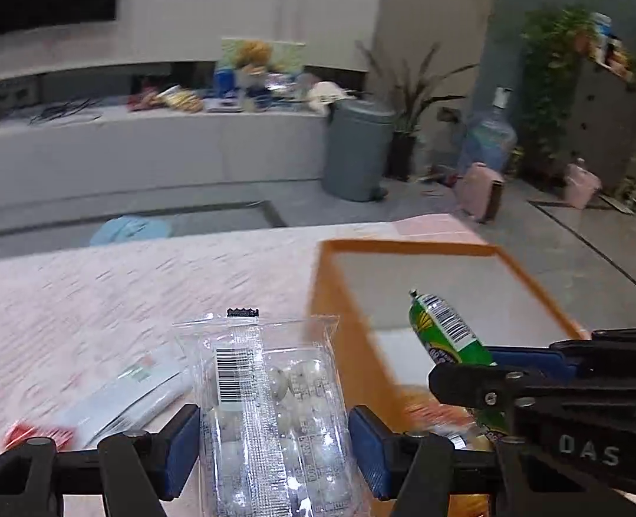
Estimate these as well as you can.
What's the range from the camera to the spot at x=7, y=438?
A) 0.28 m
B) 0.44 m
A

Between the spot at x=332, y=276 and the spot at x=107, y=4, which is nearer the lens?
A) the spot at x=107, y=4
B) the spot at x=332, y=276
B

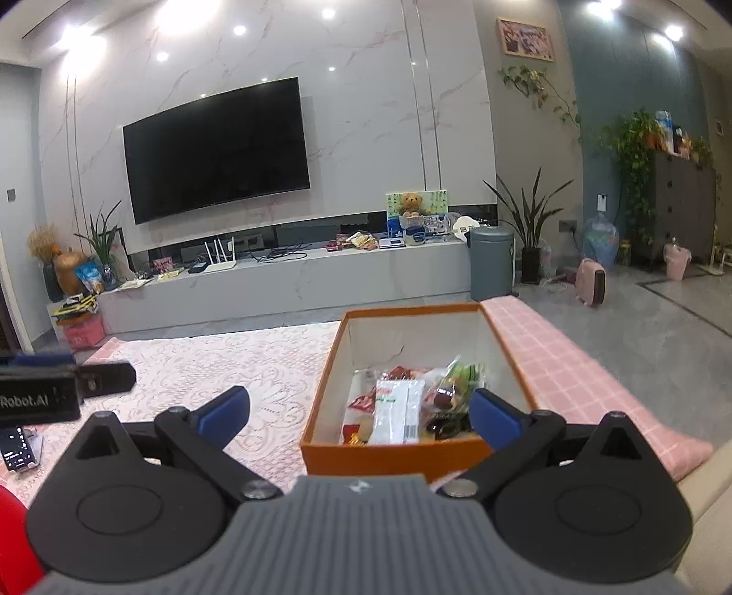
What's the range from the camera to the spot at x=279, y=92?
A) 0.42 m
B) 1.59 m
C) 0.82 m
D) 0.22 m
B

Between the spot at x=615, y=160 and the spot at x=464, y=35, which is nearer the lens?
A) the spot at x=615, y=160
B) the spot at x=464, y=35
B

